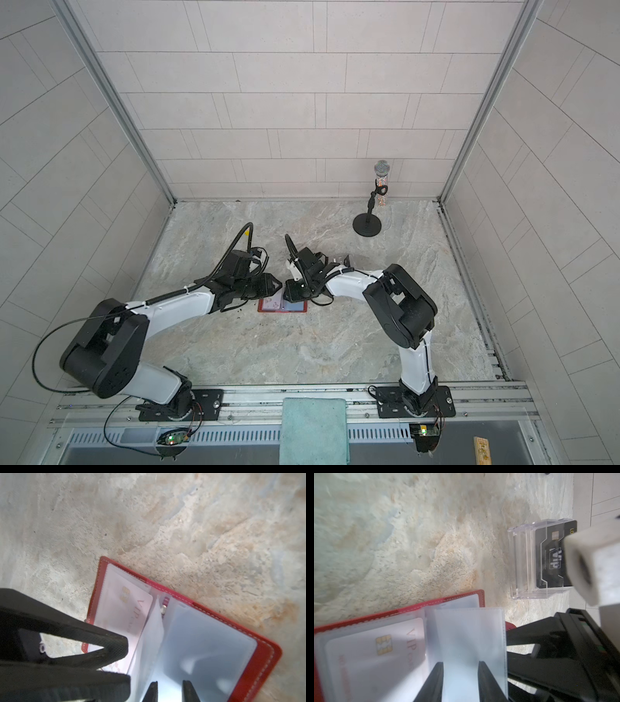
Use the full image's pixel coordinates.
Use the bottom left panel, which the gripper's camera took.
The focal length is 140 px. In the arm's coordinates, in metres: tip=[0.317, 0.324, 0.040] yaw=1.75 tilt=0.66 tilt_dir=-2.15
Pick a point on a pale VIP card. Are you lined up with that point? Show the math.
Pale VIP card: pixel (124, 612)
Going straight down, the gripper lands at: (180, 677)
Error right in the image ≈ -0.059 m
Error up in the image ≈ 0.045 m
Image right, in the arm's axes = (cos(yaw), sin(yaw)) = (cos(1.75), sin(1.75)) = (-0.178, 0.984)
Image up, in the arm's axes = (-sin(yaw), cos(yaw)) = (-0.984, -0.178)
Move = error right × image right + error up × image up = -0.059 × (-0.178, 0.984) + 0.045 × (-0.984, -0.178) = (-0.034, -0.066) m
New position = tip + move = (0.317, 0.324) + (-0.034, -0.066) = (0.283, 0.258) m
Length of the move = √((-0.034)² + (-0.066)²) = 0.074 m
Lined up (within 0.02 m)? 0.074 ≥ 0.02, so no
